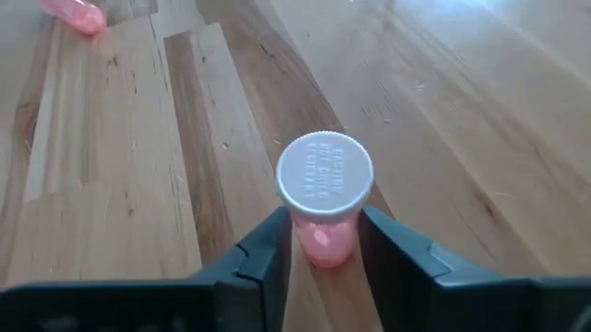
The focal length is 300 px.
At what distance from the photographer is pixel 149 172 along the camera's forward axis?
0.162 meters

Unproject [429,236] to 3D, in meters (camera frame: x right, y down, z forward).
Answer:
(0.055, 0.030, 0.130)

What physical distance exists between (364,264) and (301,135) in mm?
86

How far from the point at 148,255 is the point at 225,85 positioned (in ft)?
0.365

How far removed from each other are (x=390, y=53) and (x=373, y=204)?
0.361ft

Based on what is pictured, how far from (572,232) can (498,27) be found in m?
0.144

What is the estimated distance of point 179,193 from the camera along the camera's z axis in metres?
0.153

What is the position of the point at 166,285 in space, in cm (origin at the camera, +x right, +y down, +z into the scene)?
(-1.6, 1.4, 3.5)

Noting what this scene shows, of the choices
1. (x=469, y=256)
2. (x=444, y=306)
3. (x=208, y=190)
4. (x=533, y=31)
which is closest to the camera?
(x=444, y=306)

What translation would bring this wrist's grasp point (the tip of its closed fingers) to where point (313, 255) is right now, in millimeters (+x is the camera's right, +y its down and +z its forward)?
(-6, 17, 12)

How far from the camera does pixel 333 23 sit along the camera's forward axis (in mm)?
218

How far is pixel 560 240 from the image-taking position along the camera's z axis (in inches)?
4.88

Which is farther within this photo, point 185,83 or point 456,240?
point 185,83

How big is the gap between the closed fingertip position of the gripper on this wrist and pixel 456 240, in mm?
60

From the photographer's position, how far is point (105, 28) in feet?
0.799

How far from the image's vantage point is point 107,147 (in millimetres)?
175

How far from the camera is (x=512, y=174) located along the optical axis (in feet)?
0.465

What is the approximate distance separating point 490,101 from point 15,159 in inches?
10.91

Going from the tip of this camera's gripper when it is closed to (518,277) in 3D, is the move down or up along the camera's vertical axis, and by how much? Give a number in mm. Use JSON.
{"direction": "down", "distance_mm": 25}

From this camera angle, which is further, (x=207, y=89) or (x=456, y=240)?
(x=207, y=89)

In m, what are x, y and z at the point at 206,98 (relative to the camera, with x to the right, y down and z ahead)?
(-0.060, -0.044, 0.188)

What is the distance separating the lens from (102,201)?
15.5cm

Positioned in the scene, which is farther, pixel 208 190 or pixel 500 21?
pixel 500 21

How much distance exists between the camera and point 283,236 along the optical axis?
0.083 metres

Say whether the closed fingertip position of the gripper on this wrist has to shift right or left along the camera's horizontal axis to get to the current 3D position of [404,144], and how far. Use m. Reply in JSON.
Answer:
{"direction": "right", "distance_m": 0.042}

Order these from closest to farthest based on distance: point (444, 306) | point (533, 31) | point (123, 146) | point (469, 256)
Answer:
point (444, 306) → point (469, 256) → point (123, 146) → point (533, 31)

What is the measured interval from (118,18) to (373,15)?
8.25 inches
